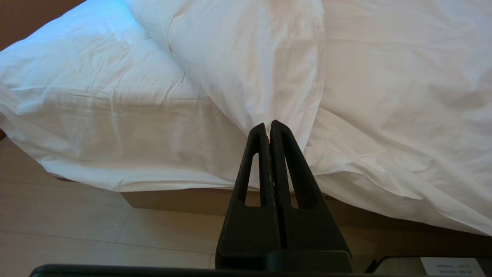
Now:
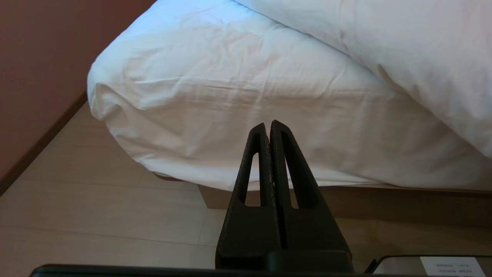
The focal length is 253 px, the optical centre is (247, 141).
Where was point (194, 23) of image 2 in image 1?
[81, 33]
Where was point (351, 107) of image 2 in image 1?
[191, 114]
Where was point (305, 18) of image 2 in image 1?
[152, 30]
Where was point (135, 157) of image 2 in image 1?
[37, 159]
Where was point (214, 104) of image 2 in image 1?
[79, 111]
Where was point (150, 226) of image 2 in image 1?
[76, 224]
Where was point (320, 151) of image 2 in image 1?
[183, 155]
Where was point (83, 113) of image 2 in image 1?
hidden
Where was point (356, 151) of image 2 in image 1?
[213, 155]
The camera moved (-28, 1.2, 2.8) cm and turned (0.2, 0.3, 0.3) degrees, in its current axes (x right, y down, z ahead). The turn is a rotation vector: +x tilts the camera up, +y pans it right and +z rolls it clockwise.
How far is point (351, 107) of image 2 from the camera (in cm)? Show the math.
Same point in image 1: (191, 114)
Lens distortion: small
Without the rotation = (191, 114) rotated by (-0.2, -0.3, -0.3) degrees = (189, 115)
Parallax in x = 189 - 351 = -162 px
Pixels from centre = 189 - 247 = -58 px
Depth = (focal length * move right - pixels from centre * move ahead) / parallax = (253 * (-28) - (-58) * 2.8) / (-162) = (-7084 - (-162.4)) / (-162) = -6921.6 / (-162) = 42.7 cm
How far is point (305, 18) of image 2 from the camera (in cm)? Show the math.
Same point in image 1: (152, 30)
Lens distortion: small
Without the rotation = (152, 30) rotated by (-0.2, -0.3, -0.3) degrees = (150, 31)
Parallax in x = 150 - 305 = -155 px
Pixels from centre = 150 - 247 = -97 px
Depth = (focal length * move right - pixels from centre * move ahead) / parallax = (253 * (-28) - (-97) * 2.8) / (-155) = (-7084 - (-271.6)) / (-155) = -6812.4 / (-155) = 44.0 cm
